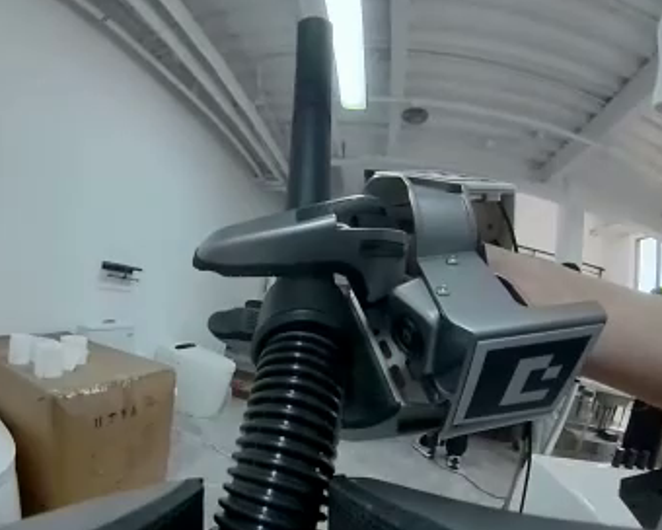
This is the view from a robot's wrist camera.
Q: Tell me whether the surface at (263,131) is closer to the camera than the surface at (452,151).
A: yes
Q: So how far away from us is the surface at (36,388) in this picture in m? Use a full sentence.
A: The camera's distance to the surface at (36,388) comes out to 0.52 meters.
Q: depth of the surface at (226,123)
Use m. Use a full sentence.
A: The picture puts the surface at (226,123) at a depth of 2.54 meters.
